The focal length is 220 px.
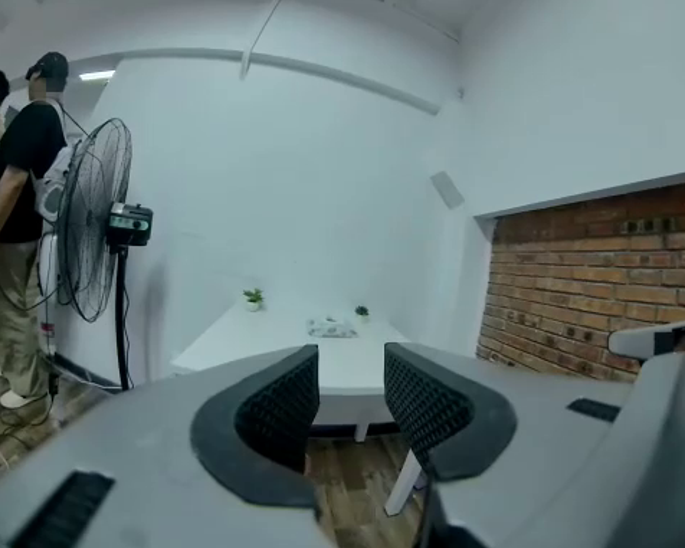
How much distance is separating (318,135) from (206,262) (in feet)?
2.701

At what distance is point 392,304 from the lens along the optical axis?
1.141 metres

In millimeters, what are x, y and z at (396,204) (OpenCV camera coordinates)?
(286, -360, 1083)

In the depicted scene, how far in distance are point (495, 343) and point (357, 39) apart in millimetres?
1877

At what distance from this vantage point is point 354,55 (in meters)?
0.858

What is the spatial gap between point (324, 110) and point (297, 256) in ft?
2.559

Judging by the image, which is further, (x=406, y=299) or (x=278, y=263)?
(x=406, y=299)

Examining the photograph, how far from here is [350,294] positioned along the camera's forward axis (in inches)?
42.75

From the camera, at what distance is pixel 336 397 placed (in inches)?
19.80

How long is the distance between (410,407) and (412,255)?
111.0 cm

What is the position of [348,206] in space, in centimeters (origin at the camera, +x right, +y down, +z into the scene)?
(3.2, -33.2, 102.9)

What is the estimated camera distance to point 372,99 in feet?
3.202

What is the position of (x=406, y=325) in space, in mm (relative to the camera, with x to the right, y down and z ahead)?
(349, 290, 1174)

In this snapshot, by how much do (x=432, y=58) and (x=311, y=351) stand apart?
1792 mm

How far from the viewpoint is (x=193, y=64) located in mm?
721

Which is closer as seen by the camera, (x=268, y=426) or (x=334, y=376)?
(x=268, y=426)

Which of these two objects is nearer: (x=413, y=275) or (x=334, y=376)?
(x=334, y=376)

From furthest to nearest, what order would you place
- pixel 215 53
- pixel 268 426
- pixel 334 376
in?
1. pixel 215 53
2. pixel 334 376
3. pixel 268 426

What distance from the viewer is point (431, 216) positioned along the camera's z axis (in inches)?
44.73

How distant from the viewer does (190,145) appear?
0.814 m

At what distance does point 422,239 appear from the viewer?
1.139m

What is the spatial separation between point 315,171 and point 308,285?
0.553 m

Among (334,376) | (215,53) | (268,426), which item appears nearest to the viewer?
(268,426)
